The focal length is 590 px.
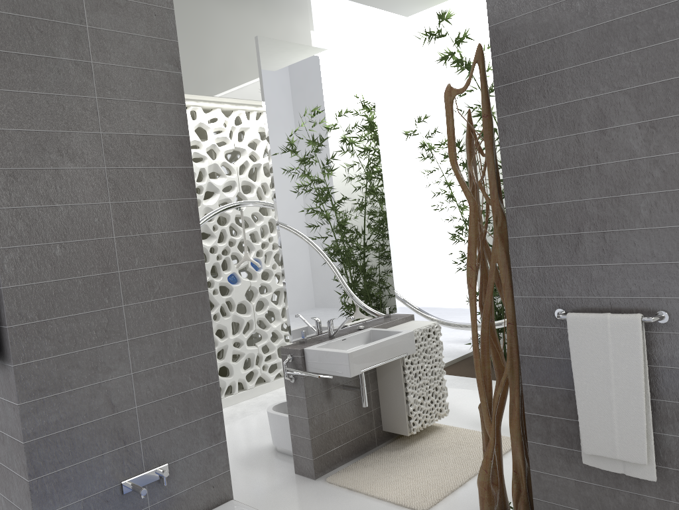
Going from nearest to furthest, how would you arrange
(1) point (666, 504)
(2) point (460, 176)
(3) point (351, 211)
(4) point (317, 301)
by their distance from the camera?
1. (1) point (666, 504)
2. (2) point (460, 176)
3. (4) point (317, 301)
4. (3) point (351, 211)

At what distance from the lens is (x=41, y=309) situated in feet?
6.77

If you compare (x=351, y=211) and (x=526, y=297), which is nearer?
(x=526, y=297)

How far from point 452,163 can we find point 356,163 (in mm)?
1583

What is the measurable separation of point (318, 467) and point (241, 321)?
2.78 m

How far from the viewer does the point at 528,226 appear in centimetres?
257

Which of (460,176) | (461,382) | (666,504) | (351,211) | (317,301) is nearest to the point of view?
(666,504)

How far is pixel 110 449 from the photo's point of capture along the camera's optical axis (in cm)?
222

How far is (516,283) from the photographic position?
104 inches

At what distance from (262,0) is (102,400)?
16.7ft

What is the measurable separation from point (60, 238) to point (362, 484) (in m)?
2.36

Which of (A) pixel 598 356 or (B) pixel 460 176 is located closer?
(A) pixel 598 356

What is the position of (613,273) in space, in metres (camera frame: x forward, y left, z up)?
(2.34, -1.09, -0.08)

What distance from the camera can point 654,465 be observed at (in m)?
2.26

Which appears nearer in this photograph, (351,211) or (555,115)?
(555,115)

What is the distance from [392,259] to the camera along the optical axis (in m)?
11.8

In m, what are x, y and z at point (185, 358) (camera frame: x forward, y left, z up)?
(2.46, 0.64, -0.43)

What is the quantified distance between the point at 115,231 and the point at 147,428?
2.58ft

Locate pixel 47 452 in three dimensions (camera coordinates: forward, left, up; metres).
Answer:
(2.06, 1.02, -0.69)

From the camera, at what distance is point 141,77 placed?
2371mm

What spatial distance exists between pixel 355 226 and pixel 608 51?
7.61 ft

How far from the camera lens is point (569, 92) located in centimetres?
238

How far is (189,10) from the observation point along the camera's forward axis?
5527mm
